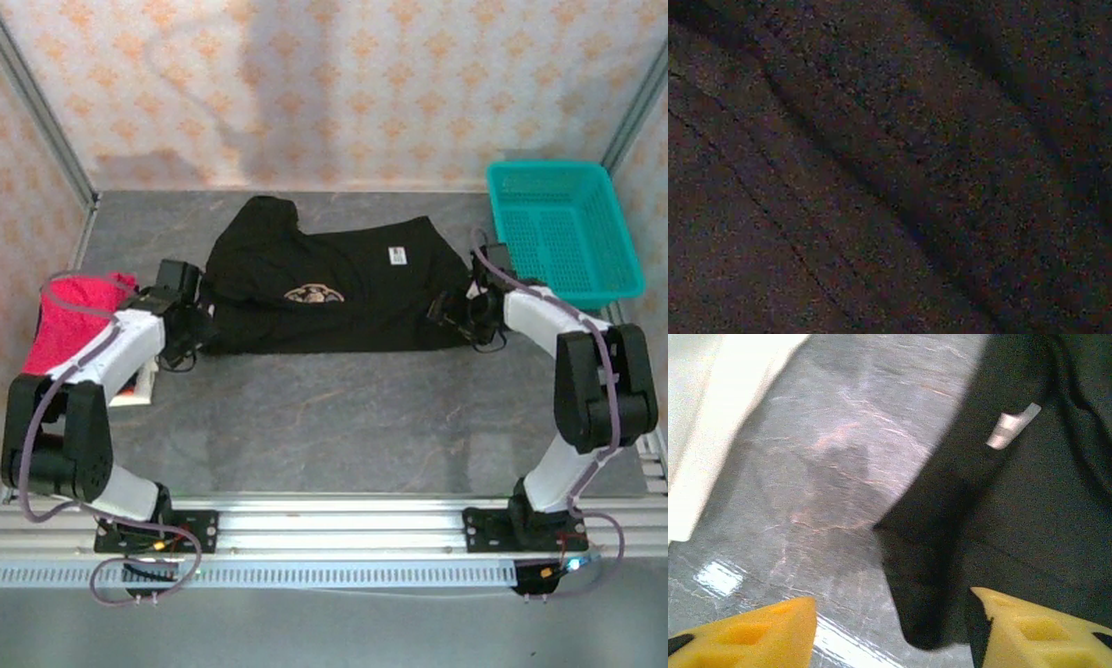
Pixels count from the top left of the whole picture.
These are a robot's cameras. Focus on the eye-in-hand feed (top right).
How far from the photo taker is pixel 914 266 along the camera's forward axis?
0.111 metres

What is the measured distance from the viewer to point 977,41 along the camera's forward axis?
0.362 feet

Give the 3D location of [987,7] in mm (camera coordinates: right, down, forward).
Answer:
(16, -26, 110)

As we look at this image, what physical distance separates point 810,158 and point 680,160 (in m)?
0.030

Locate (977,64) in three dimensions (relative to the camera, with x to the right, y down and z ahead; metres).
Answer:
(0.014, -0.017, 0.110)

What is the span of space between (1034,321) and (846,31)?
59mm

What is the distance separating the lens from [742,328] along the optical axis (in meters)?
0.124

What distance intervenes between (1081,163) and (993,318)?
1.16 inches

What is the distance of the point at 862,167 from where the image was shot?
0.114 m

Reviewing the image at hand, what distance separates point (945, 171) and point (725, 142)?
4.2cm

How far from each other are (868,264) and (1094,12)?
0.055 meters

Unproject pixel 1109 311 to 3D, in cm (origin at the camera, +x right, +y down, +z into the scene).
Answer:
(3.5, 2.3, 10.7)

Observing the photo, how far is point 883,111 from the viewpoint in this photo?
11.3 cm

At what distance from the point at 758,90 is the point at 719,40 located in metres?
0.013

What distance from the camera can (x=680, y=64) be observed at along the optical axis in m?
0.115

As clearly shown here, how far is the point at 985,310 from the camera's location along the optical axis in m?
0.112

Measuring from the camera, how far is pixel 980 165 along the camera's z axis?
0.111 meters

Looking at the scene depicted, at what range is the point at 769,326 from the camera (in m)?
0.122
